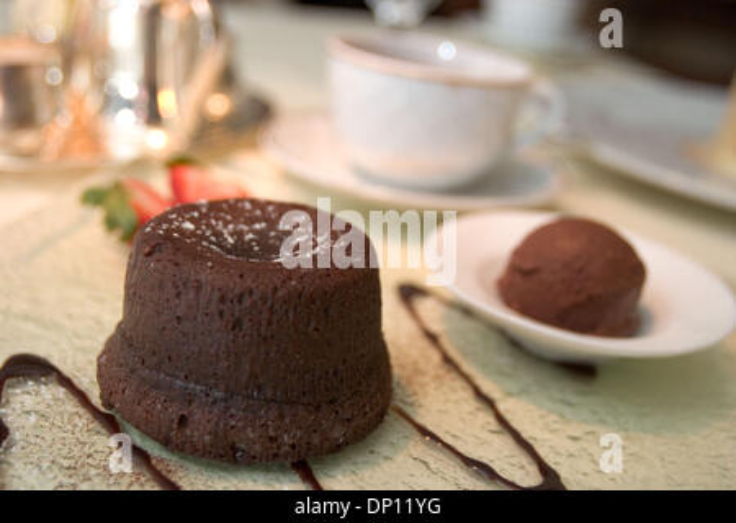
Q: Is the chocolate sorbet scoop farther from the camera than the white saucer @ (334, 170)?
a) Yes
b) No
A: b
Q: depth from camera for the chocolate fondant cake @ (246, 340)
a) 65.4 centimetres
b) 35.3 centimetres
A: b
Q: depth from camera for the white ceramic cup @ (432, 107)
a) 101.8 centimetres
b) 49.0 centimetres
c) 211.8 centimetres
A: b
